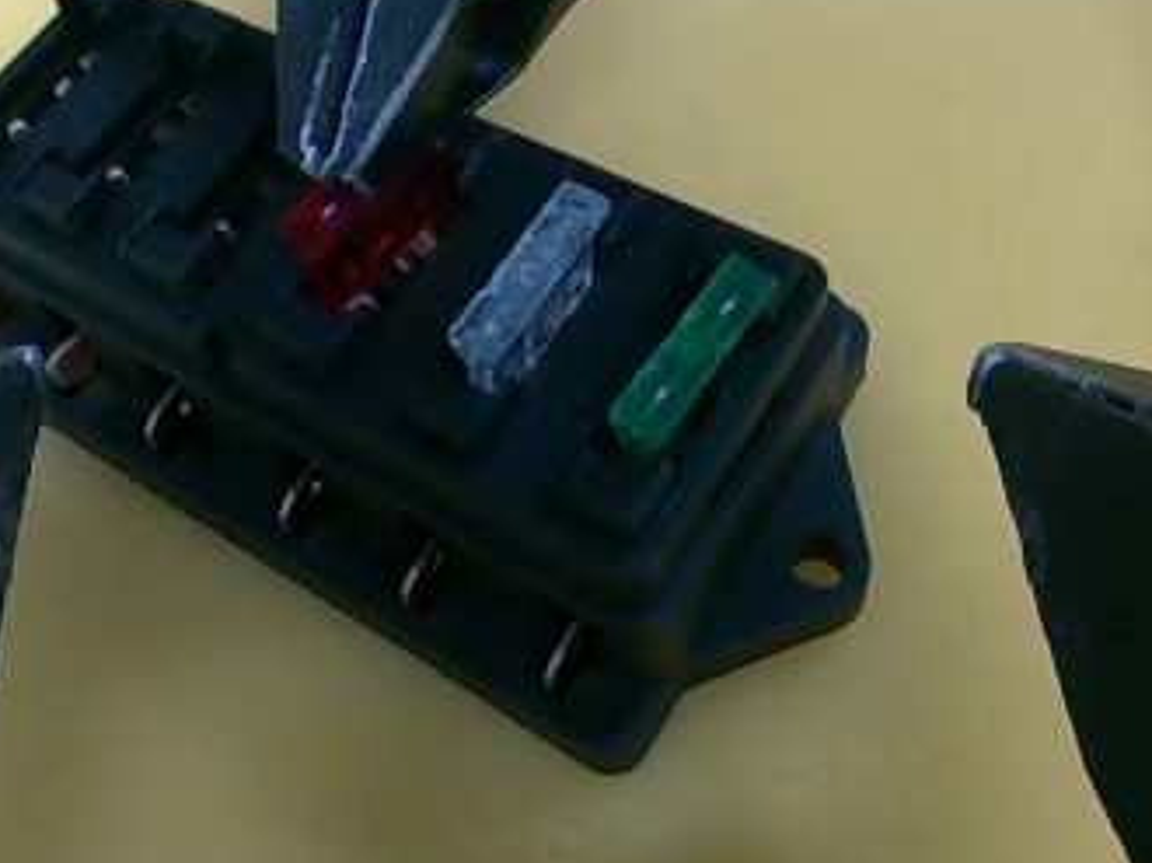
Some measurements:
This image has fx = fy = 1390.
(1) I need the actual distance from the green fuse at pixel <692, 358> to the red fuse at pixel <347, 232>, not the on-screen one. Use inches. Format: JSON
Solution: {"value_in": 1.3}
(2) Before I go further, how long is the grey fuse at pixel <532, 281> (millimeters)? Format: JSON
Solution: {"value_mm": 20}
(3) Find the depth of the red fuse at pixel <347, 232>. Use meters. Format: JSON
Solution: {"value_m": 0.125}
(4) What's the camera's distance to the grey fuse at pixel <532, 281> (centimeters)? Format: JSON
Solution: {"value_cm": 11.9}
